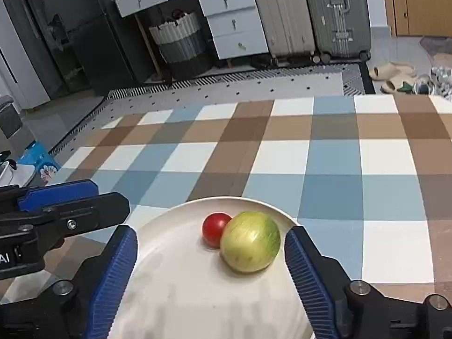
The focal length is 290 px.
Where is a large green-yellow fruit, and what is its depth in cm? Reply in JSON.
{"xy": [250, 241], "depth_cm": 20.3}
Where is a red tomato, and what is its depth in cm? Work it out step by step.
Position in the image: (214, 224)
Opposite edges: (207, 244), (220, 212)
Apparent size = √((220 - 207)² + (244 - 212)²) = 35 px
Real size ≈ 3.1 cm
Distance from the camera = focal length × real size / apparent size = 290 × 3.1 / 35 = 25.7 cm
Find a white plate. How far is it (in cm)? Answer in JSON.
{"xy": [201, 335], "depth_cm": 19.6}
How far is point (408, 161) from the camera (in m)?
0.268
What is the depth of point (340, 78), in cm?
136.6
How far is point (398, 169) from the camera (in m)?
0.266
